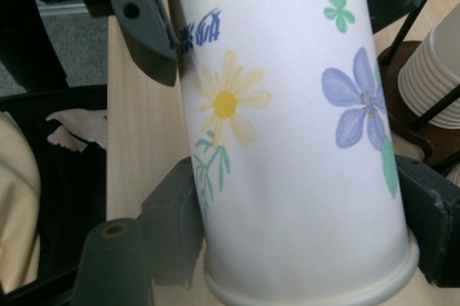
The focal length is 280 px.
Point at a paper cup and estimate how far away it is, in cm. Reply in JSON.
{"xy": [312, 248], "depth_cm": 6.2}
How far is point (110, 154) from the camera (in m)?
0.20
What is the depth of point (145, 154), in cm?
20.2
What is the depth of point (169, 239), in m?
0.07
